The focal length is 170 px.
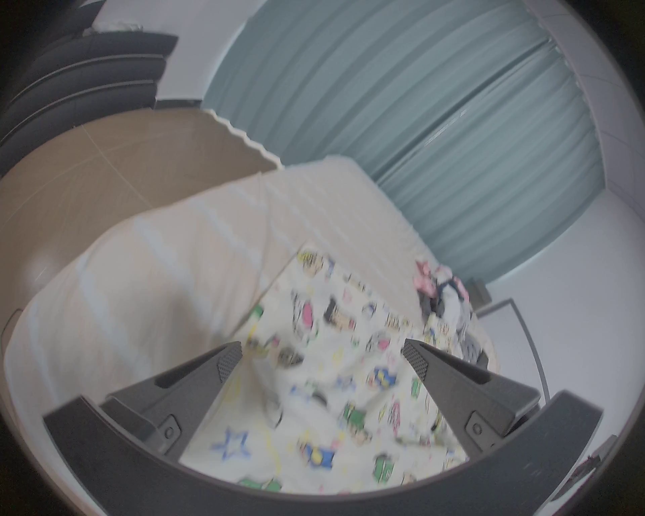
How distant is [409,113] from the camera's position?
0.866m

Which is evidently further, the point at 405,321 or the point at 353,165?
the point at 353,165

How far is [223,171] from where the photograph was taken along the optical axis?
85.2 centimetres

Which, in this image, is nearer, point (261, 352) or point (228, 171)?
point (261, 352)

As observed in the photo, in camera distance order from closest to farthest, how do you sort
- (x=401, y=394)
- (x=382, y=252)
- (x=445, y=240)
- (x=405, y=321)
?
(x=401, y=394) < (x=405, y=321) < (x=382, y=252) < (x=445, y=240)

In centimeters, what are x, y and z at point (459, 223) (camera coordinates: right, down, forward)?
(115.2, -28.7, 121.5)

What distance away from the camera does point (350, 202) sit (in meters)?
0.545

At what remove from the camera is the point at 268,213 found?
0.262m

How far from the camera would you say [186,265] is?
5.57 inches

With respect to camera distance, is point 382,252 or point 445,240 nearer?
point 382,252

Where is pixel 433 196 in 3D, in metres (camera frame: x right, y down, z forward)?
(0.854, -0.473, 1.153)

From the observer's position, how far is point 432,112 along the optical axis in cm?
80.9

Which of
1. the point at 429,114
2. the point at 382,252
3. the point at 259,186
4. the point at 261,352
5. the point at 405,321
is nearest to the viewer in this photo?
the point at 261,352

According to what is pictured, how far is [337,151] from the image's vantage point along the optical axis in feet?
3.780

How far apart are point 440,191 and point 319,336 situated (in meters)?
1.416

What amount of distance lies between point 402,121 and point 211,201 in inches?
50.86

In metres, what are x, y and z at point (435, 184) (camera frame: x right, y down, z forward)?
(0.844, -0.547, 1.097)

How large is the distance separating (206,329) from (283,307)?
8.3cm

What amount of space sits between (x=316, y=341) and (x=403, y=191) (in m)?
1.324

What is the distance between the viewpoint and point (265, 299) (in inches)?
6.85

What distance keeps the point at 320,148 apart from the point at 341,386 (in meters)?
1.384

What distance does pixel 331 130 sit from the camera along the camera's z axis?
42.03 inches

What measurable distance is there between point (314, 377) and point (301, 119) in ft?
4.749
